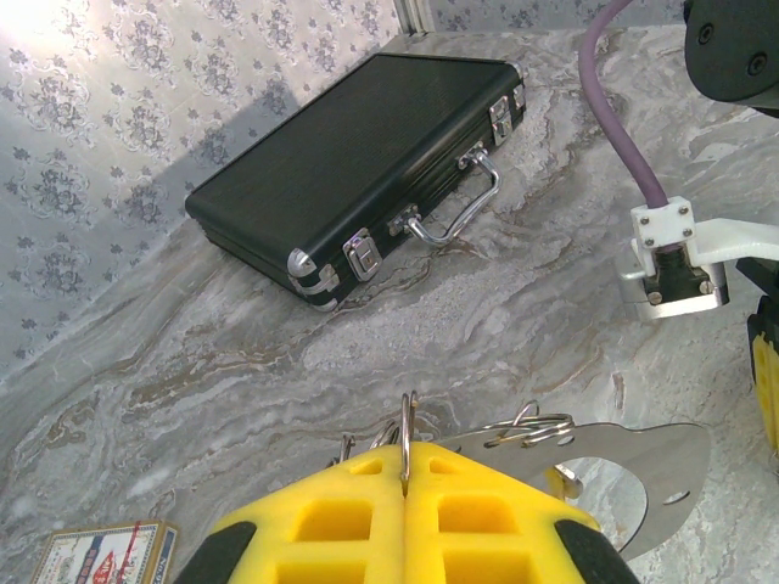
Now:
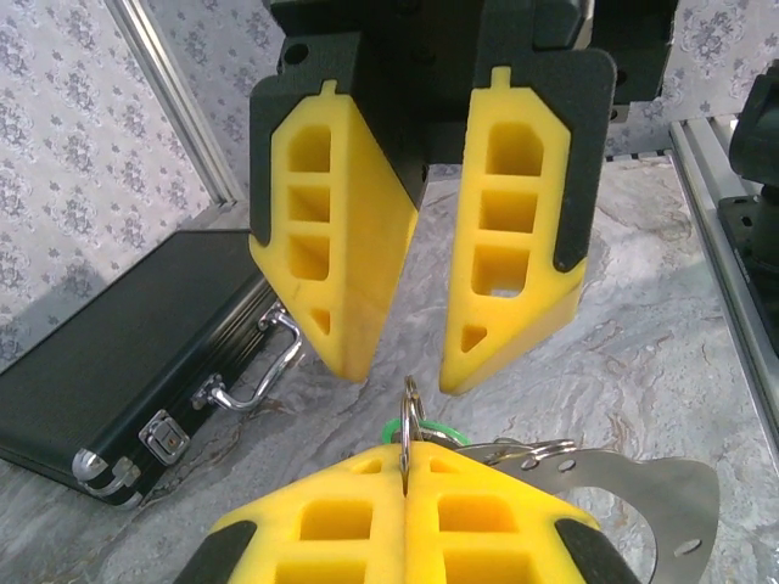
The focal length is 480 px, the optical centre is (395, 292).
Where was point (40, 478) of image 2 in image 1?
[249, 269]
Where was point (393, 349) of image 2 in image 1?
[604, 213]
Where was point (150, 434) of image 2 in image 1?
[352, 249]
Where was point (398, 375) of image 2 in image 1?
[608, 241]
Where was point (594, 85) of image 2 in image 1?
moved
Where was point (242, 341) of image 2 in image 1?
[441, 176]
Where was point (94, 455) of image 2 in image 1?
[306, 256]
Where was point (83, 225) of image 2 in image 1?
[283, 39]
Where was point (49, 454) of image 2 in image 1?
[266, 247]
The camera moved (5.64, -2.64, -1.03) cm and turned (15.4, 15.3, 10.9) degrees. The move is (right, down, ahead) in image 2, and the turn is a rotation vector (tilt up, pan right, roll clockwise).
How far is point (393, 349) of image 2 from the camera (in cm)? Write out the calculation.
Match in image 1: (604, 213)
Lens distortion: small
Without the rotation = (604, 213) rotated by (-15.4, -15.3, -10.9) degrees = (458, 321)
Parallax in x = 458 - 393 = 65 px
Pixels from centre = 458 - 395 = 63 px
Depth = (focal length * move right - pixels from centre * move ahead) / parallax = (480 * 5.64 - 63 * (-1.03)) / 65 = (2707.2 - (-64.89)) / 65 = 2772.09 / 65 = 42.6 cm
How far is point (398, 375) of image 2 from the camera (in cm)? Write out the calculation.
Match in image 1: (608, 241)
Lens distortion: small
Without the rotation = (608, 241) rotated by (-15.4, -15.3, -10.9) degrees = (467, 345)
Parallax in x = 467 - 398 = 69 px
Pixels from centre = 467 - 395 = 72 px
Depth = (focal length * move right - pixels from centre * move ahead) / parallax = (480 * 5.64 - 72 * (-1.03)) / 69 = (2707.2 - (-74.16)) / 69 = 2781.36 / 69 = 40.3 cm
